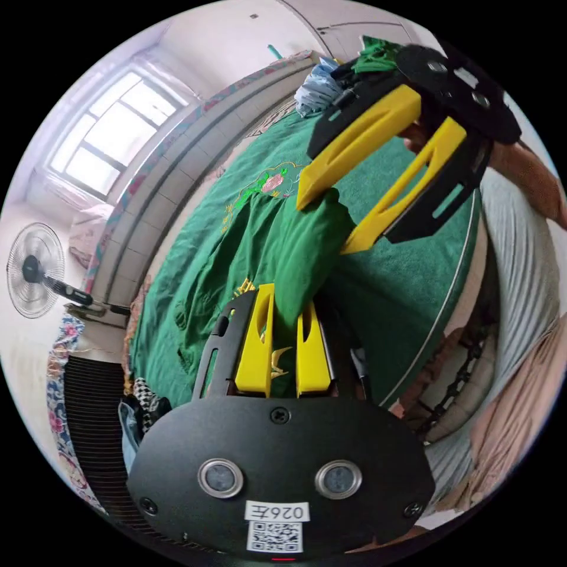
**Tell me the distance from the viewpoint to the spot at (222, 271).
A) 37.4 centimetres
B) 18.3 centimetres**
A

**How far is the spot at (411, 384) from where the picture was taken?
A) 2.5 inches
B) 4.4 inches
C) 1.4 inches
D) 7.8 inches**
D

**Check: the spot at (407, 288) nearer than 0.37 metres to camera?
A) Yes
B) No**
A

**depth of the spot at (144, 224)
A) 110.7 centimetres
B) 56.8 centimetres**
A

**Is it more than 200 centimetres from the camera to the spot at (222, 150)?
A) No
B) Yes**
A

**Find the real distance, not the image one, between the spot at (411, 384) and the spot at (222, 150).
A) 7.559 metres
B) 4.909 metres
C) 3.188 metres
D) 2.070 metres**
D

